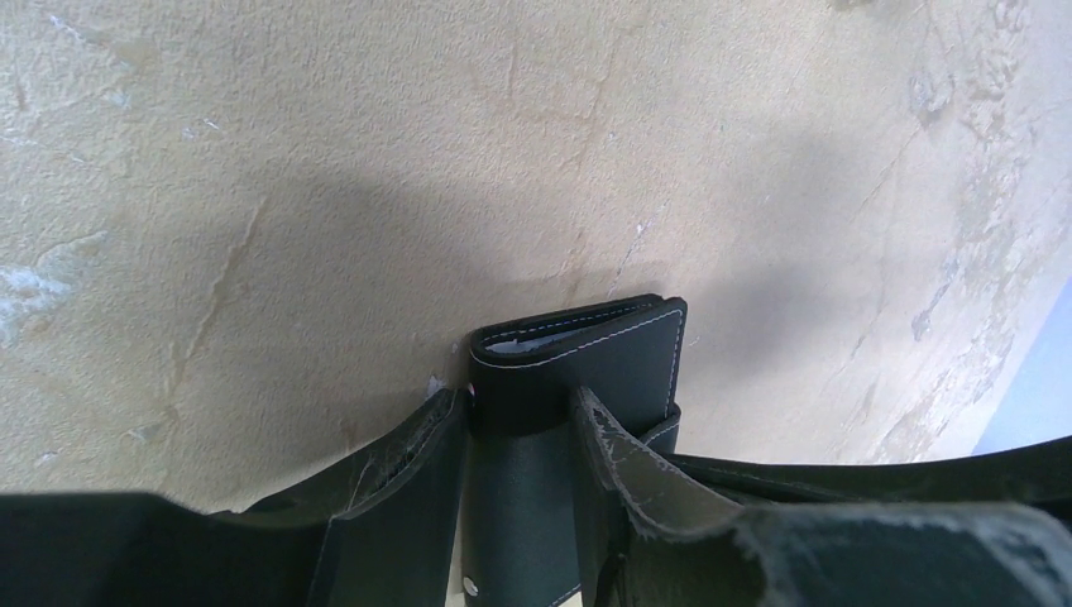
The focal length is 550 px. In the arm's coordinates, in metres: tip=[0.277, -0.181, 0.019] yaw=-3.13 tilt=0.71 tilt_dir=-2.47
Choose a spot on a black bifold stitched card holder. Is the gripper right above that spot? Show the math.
Black bifold stitched card holder: at (604, 347)
Where the gripper would land: (515, 400)
Gap right in the picture ≈ 0.026 m
Gap up in the picture ≈ 0.012 m
Picture right, in the arm's axes = (cos(yaw), sin(yaw)) = (cos(-3.13), sin(-3.13)) = (-1.000, -0.012)
Picture up, in the arm's axes = (-sin(yaw), cos(yaw)) = (0.012, -1.000)
Move = gap right * picture right + gap up * picture up = 0.026 * (-1.000, -0.012) + 0.012 * (0.012, -1.000) = (-0.026, -0.012) m
Target = tip + move = (0.277, -0.181) + (-0.026, -0.012) = (0.251, -0.193) m
Distance to move = sqrt((-0.026)^2 + (-0.012)^2) = 0.029 m
Lined up (within 0.02 m)? 0.029 >= 0.02, so no
